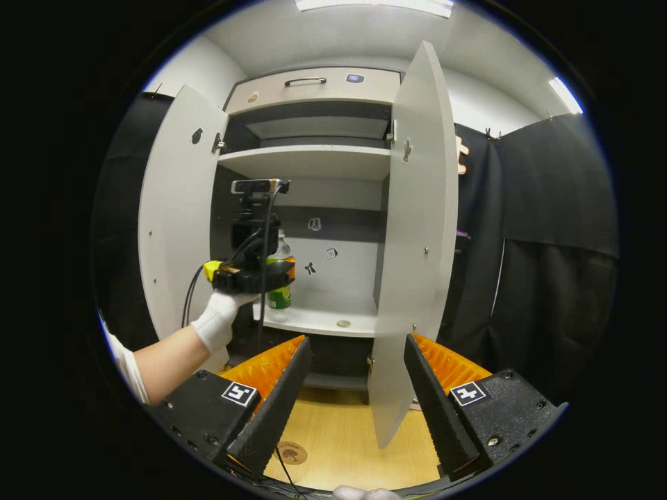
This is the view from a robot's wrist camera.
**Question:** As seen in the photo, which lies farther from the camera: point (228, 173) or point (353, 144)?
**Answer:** point (353, 144)

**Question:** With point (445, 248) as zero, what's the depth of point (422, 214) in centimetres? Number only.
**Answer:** 6.6

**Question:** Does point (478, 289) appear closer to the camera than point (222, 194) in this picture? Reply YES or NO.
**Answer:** NO

